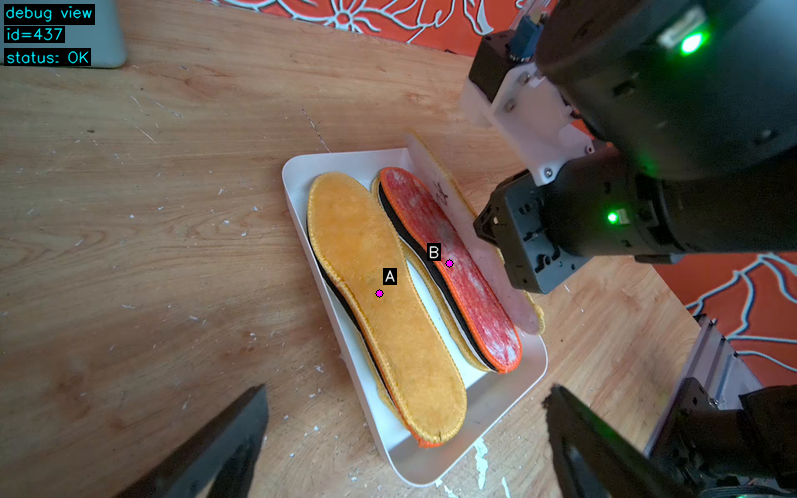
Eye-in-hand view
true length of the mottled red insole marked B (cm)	23.7
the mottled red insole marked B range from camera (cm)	29.3
